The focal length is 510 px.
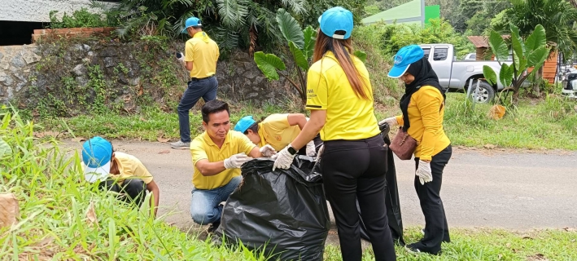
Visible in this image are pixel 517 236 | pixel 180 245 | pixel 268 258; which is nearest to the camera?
pixel 180 245

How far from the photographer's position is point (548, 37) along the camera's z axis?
39.5ft

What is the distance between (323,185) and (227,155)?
41.6 inches

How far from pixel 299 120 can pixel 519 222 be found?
2383mm

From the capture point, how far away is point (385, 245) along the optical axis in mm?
3365

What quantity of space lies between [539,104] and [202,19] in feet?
24.5

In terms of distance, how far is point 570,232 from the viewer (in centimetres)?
462

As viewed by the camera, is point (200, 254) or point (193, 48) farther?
point (193, 48)

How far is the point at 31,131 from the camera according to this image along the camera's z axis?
252 cm

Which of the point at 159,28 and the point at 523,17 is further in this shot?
the point at 523,17

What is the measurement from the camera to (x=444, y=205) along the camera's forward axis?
5426 mm

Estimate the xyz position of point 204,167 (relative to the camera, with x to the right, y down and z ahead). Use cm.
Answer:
(-63, 28, 387)

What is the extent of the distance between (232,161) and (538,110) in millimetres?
8504

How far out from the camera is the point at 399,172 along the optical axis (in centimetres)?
665

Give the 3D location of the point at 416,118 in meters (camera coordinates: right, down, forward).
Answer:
(0.98, -0.09, 3.96)

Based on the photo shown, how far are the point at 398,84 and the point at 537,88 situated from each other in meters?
3.68

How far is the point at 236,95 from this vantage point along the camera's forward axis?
10.2m

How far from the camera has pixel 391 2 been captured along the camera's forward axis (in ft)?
215

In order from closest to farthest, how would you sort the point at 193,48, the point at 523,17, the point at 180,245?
the point at 180,245 → the point at 193,48 → the point at 523,17

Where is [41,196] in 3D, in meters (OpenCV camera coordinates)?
(-1.07, 0.29, 2.23)

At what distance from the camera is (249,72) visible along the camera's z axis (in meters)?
10.4

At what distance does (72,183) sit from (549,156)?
24.1 ft

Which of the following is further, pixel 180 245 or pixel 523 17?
pixel 523 17
